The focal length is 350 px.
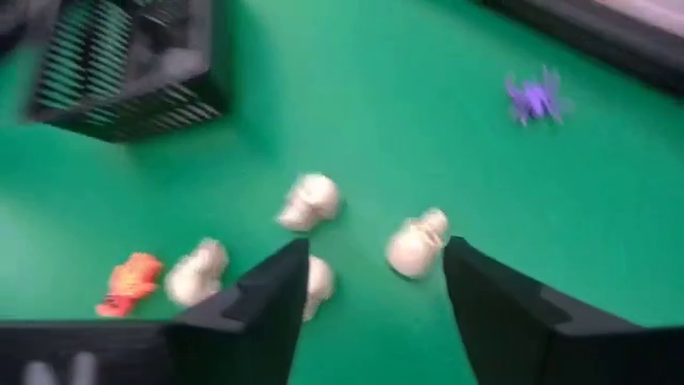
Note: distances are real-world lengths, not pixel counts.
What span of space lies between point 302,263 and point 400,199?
0.103 meters

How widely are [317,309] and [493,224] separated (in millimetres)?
96

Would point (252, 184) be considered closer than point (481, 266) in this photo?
No

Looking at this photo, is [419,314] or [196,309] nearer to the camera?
[196,309]

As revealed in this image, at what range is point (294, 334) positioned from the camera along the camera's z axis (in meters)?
0.088

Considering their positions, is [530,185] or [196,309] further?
[530,185]

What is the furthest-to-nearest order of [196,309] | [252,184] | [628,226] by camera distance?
1. [252,184]
2. [628,226]
3. [196,309]

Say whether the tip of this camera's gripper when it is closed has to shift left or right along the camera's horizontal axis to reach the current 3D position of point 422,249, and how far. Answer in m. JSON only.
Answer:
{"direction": "right", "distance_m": 0.025}

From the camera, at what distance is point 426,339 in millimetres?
158

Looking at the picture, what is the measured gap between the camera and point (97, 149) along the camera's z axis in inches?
9.67

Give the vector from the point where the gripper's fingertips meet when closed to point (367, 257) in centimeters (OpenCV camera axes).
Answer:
(0.1, 1.4, 7.0)

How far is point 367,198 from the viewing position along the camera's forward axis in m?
0.191

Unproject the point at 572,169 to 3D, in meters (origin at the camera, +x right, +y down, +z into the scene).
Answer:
(0.114, -0.012, 0.175)

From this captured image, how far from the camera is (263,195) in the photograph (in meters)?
0.205

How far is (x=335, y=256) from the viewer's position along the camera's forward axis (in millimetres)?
183

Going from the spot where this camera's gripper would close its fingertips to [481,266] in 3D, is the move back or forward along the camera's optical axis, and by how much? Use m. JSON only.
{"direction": "back", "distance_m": 0.026}

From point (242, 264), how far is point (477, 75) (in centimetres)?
17.5

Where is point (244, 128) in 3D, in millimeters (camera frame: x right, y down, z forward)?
(-65, -42, 226)

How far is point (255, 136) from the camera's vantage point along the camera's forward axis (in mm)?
222

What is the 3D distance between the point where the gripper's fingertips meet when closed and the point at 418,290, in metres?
0.069

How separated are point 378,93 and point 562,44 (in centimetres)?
10.9

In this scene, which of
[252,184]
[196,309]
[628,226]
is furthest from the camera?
[252,184]

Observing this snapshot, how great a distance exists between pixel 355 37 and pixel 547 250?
0.581 feet

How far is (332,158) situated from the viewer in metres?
0.204

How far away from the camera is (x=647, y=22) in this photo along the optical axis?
183 mm

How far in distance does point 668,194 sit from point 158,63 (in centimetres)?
32.9

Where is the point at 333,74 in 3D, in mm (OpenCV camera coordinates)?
(-8, -78, 229)
